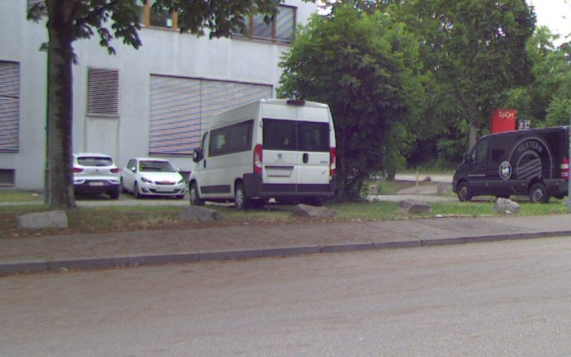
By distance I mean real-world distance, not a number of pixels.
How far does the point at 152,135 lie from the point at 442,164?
136 ft

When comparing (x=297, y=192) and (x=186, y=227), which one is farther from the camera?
(x=297, y=192)

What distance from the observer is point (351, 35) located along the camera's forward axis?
17660mm

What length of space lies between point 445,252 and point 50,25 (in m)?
8.34

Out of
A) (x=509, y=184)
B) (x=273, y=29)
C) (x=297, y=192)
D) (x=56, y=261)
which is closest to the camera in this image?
(x=56, y=261)

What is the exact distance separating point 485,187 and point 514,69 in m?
9.23

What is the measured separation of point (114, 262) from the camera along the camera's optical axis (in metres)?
9.32

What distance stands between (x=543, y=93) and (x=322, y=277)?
59.0 m

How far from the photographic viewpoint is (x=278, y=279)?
821 cm

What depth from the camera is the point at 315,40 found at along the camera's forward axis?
63.8 ft

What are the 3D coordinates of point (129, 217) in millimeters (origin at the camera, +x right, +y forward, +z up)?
(-2870, 12605, -700)

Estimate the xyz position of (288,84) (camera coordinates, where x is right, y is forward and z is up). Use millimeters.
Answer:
(145, 18741, 2605)

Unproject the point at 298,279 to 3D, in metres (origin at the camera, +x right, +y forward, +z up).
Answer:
(0.19, 8.20, -1.21)

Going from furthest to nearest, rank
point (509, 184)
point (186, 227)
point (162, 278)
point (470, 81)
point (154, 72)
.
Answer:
point (154, 72), point (470, 81), point (509, 184), point (186, 227), point (162, 278)

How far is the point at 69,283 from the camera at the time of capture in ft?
26.1

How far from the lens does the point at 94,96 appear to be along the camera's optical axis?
28.4m

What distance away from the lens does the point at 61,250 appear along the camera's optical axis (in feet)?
31.4

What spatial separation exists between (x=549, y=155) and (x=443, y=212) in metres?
5.56

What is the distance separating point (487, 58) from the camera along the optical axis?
84.1 ft

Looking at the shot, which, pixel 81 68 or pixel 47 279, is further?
pixel 81 68

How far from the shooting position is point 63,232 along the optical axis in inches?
444

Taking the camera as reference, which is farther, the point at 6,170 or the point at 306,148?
the point at 6,170

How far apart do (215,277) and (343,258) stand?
2237 mm
